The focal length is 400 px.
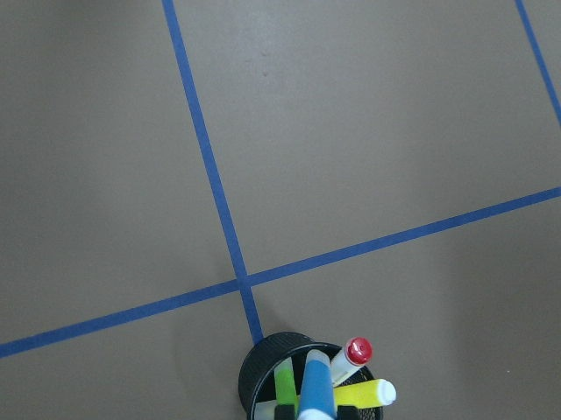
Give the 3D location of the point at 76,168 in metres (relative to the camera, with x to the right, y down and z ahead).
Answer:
(-0.182, -0.036, 0.361)

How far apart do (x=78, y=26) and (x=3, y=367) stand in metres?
0.309

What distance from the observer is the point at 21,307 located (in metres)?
0.332

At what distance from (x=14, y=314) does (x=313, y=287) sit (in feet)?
0.835

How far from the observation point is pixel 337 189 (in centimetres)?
40.3

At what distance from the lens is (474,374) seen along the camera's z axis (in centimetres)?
39.5

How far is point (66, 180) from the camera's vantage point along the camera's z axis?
1.172ft

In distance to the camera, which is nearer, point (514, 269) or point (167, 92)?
point (167, 92)

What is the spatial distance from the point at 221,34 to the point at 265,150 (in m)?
0.128

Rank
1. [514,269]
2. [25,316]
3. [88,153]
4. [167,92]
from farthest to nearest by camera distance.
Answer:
1. [514,269]
2. [167,92]
3. [88,153]
4. [25,316]

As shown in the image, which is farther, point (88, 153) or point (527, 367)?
point (527, 367)

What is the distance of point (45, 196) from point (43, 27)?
162 millimetres

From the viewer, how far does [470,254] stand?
41.8cm

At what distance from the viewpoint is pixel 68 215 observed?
352 mm

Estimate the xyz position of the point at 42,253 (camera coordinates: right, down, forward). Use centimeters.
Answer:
(-20.2, 3.8, 34.3)

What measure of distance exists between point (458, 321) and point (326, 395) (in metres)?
0.262

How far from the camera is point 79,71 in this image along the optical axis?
14.83 inches

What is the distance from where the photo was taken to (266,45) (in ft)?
1.368

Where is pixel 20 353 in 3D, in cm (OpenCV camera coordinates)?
(-21.1, 11.8, 32.6)

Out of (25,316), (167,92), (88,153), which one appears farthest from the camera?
(167,92)

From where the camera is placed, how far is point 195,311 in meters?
0.357

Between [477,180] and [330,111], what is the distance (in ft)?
0.576

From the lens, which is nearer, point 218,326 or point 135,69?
point 218,326
